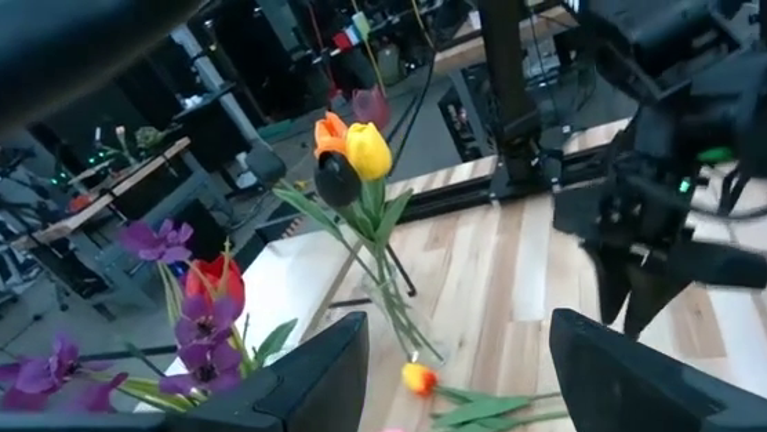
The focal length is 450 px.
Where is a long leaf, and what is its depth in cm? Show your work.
Position in the image: (489, 407)
Opposite edges: (435, 421), (526, 398)
Size in the image = √((526 − 435)² + (421 − 398)²) = 94 px
Actual size ≈ 10.1 cm
Depth = focal length × actual size ÷ size in the image = 450 × 10.1 ÷ 94 = 48.4 cm
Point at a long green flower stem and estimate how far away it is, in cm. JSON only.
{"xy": [522, 421], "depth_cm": 44.5}
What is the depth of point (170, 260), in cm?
25.0
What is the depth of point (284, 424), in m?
0.058
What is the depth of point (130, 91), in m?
3.600
